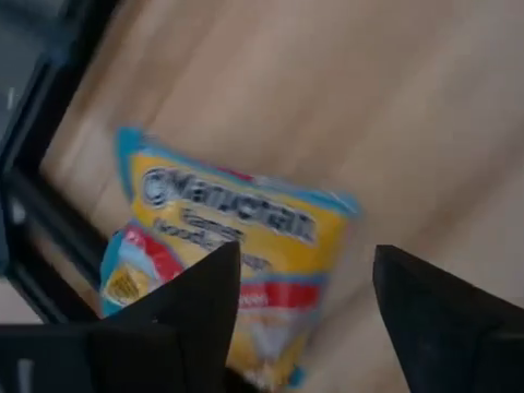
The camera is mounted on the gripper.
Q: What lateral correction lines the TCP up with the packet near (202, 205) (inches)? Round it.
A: left: 2 inches
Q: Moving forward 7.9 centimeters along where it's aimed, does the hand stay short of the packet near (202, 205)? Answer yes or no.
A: no
